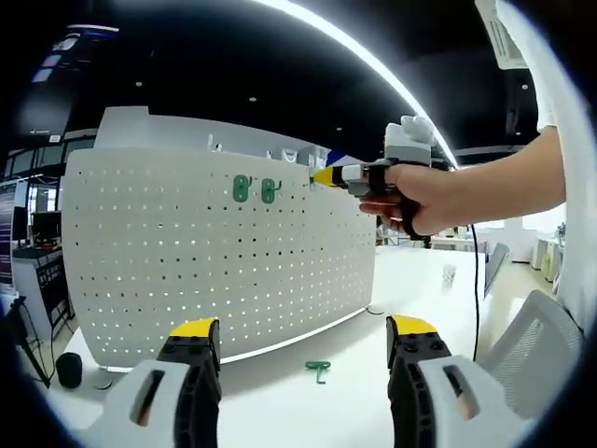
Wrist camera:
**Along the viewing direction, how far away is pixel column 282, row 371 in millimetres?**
About 282 millimeters.

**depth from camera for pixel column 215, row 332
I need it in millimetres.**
About 97 millimeters.

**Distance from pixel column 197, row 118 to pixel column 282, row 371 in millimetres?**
About 3185 millimeters.

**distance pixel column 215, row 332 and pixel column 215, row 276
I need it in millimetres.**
About 207 millimeters.

